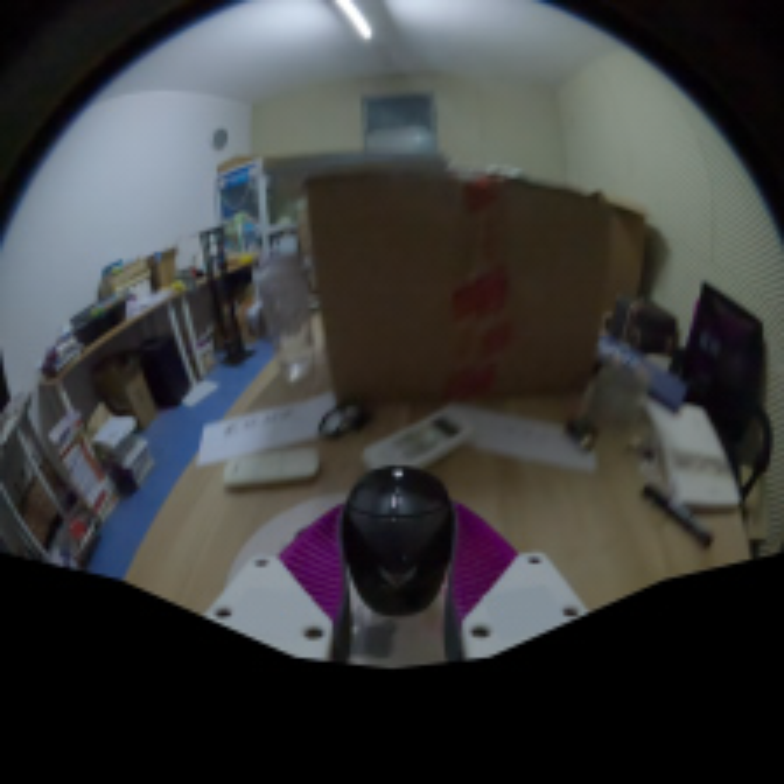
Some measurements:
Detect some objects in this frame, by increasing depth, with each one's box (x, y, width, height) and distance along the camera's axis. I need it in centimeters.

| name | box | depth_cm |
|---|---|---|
| white remote control | [224, 448, 94, 42] | 33.7 |
| cardboard box | [308, 172, 312, 230] | 34.8 |
| white remote control | [364, 413, 108, 56] | 35.3 |
| white paper sheet | [444, 406, 151, 66] | 35.8 |
| white paper sheet | [200, 392, 136, 74] | 41.8 |
| clear plastic bottle | [256, 238, 59, 144] | 43.5 |
| cardboard box | [147, 248, 31, 42] | 169.8 |

